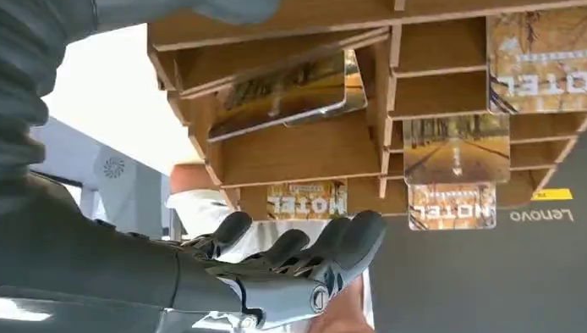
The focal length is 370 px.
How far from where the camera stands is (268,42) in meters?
0.161

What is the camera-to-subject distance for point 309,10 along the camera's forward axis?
0.143 meters

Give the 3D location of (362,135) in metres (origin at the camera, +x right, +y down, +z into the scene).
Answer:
(0.042, -0.019, 0.225)

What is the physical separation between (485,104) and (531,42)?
0.103 feet

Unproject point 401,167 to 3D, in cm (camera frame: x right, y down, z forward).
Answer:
(6.4, 0.1, 21.6)

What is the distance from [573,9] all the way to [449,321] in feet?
0.873

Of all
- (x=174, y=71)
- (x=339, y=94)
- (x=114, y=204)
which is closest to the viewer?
(x=339, y=94)

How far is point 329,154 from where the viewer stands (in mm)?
223

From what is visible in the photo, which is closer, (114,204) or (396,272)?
(396,272)

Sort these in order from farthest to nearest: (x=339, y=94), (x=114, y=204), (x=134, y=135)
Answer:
1. (x=114, y=204)
2. (x=134, y=135)
3. (x=339, y=94)

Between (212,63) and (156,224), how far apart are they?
147.4 centimetres

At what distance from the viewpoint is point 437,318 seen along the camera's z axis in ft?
1.063

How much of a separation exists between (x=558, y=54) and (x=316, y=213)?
150 millimetres

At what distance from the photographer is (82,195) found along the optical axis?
3375 mm

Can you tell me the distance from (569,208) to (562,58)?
28.2 cm

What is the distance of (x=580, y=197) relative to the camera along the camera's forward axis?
0.367 meters

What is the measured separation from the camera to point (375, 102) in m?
0.216

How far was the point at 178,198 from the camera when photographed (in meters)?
0.602

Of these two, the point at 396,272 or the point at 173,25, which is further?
the point at 396,272

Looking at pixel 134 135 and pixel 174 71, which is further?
pixel 134 135

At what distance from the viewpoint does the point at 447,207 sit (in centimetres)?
23.1

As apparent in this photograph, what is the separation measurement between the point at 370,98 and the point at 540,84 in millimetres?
89

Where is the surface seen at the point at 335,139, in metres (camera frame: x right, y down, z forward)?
(0.026, -0.017, 0.226)
